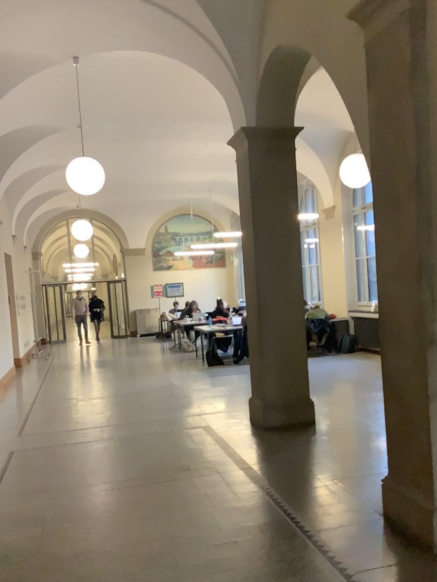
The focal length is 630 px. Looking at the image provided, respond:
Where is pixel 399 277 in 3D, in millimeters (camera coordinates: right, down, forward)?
(1109, -85, 3825)

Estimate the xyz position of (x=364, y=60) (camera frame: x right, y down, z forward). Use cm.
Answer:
(95, -150, 412)

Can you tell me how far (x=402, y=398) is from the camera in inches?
152

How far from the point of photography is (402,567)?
11.0ft

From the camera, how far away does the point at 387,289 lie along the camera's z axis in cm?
401

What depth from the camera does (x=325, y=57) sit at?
15.7ft

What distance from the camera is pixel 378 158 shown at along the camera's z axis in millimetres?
3914

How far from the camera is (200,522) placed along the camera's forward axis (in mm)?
4188

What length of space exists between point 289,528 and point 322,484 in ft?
2.75

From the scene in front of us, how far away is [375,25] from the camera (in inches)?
148

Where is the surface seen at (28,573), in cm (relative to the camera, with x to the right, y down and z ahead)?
(-108, 162, 359)

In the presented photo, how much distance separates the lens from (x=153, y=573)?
11.4 feet

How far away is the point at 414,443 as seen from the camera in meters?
3.66
